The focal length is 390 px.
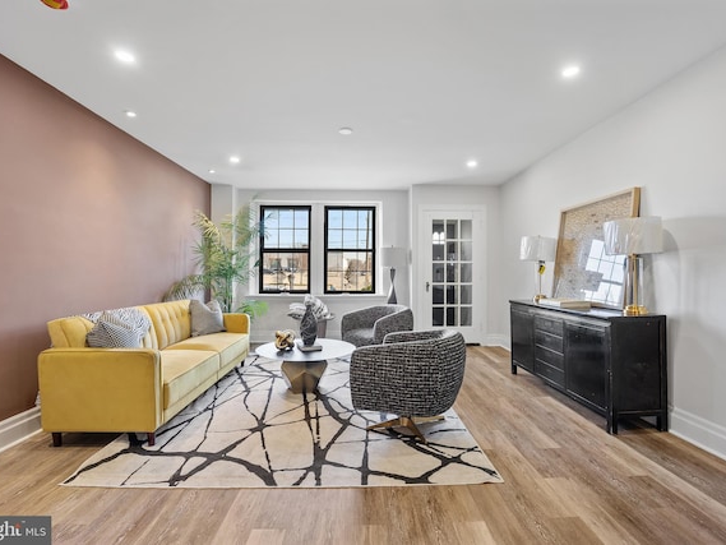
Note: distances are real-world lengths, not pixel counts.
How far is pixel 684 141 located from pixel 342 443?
10.3ft

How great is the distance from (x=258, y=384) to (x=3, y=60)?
3081 mm

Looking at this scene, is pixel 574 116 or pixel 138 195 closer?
pixel 574 116

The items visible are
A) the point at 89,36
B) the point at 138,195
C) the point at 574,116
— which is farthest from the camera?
the point at 138,195

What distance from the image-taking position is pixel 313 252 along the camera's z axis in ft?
20.9

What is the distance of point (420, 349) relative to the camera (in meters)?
2.42

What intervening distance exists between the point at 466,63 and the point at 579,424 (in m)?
2.71

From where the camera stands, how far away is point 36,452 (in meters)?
2.49

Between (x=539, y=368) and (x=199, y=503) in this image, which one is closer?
(x=199, y=503)

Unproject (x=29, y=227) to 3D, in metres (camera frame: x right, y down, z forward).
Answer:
(-2.33, -0.31, 2.78)

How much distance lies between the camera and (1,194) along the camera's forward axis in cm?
257

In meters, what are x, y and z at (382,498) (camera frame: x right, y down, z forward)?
(0.10, 1.14, 1.95)

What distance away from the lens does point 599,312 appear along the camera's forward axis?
305 cm

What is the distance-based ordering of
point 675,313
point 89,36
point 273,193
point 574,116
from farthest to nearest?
point 273,193
point 574,116
point 675,313
point 89,36

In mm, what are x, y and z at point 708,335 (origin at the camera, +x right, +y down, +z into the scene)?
(2240, 404, 2465)

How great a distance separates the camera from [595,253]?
3.54m

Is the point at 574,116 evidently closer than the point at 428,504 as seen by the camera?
No

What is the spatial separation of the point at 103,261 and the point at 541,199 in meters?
4.70

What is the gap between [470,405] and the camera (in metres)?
3.29

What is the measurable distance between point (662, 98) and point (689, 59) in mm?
361

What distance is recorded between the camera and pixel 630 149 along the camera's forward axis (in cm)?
314

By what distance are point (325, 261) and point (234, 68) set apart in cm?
400

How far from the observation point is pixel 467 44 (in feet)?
7.57
